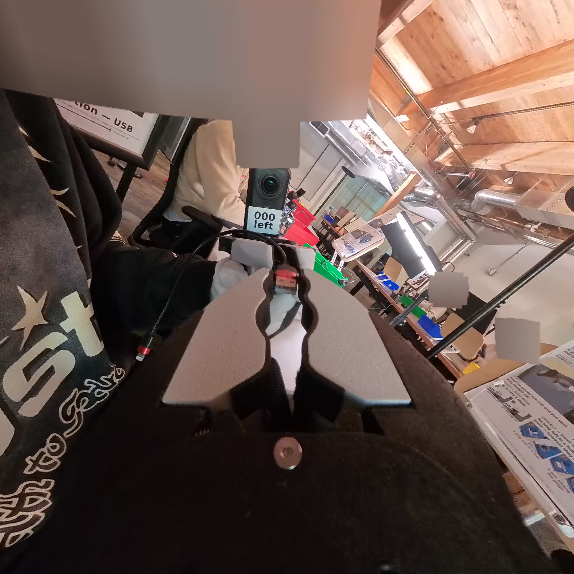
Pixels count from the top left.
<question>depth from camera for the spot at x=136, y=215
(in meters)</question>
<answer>1.971 meters</answer>
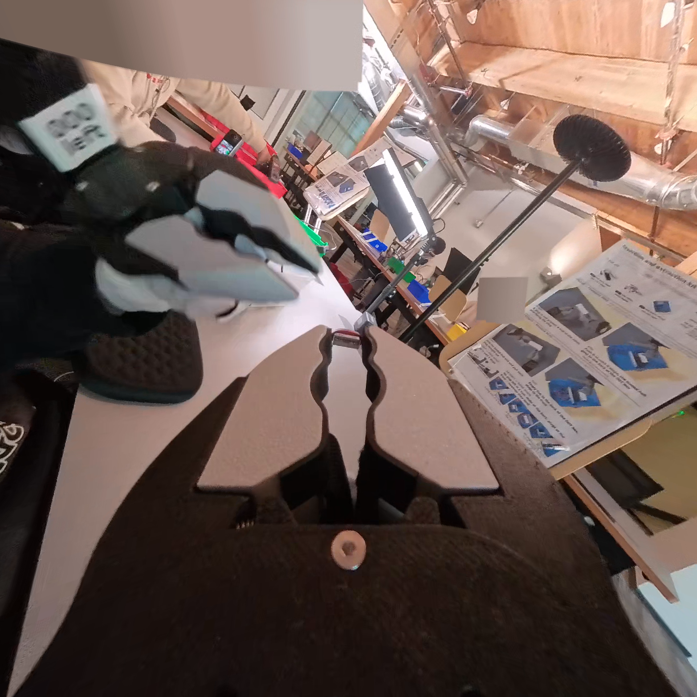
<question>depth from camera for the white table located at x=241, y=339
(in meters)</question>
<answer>0.507 meters</answer>
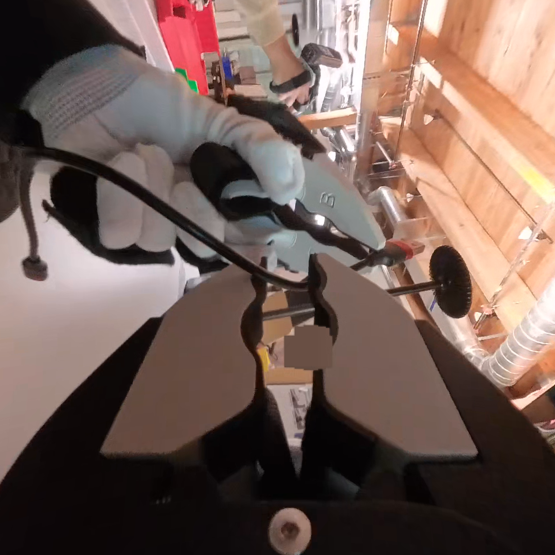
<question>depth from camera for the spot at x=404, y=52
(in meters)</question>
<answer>4.893 meters</answer>
